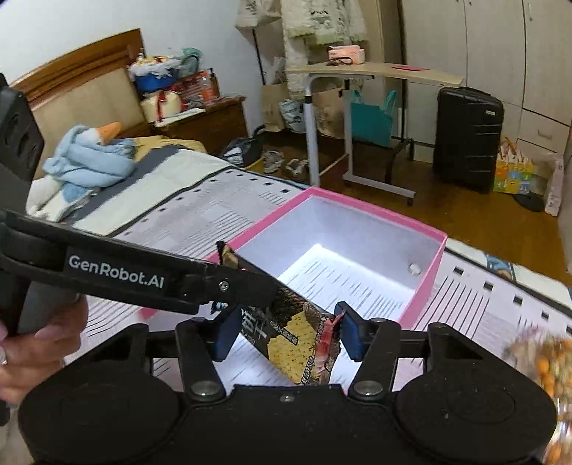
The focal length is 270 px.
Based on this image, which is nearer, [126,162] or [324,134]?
[126,162]

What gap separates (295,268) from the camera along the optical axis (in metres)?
0.406

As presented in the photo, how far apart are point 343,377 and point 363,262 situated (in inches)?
6.53

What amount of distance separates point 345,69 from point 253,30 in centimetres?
116.8

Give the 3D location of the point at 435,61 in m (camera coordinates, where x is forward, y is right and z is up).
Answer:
(1.075, 0.771, 0.904)

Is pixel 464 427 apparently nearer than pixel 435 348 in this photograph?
Yes

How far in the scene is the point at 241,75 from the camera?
1.568 m

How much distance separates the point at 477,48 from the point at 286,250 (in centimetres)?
145.1

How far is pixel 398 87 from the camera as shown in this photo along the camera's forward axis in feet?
4.084

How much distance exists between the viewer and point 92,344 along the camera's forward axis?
0.319 meters

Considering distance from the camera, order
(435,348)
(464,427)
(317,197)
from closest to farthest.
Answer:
(464,427), (435,348), (317,197)

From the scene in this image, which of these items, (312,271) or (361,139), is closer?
(312,271)

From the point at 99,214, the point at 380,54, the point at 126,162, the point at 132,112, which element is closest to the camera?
the point at 99,214

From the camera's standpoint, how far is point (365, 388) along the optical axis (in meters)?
0.055

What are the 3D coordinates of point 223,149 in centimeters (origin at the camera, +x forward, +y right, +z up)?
(123.9, -29.3, 39.0)

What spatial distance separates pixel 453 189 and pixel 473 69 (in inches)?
26.51

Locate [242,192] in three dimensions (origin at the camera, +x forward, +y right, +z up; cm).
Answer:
(59.9, -9.5, 8.8)

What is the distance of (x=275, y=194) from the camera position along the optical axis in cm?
57.4

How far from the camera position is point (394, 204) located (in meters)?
1.203

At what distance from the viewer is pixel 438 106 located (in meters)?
1.087

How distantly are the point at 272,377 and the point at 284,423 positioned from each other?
9.82 inches

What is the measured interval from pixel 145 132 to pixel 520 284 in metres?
1.403

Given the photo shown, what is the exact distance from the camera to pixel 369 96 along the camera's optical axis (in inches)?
59.51
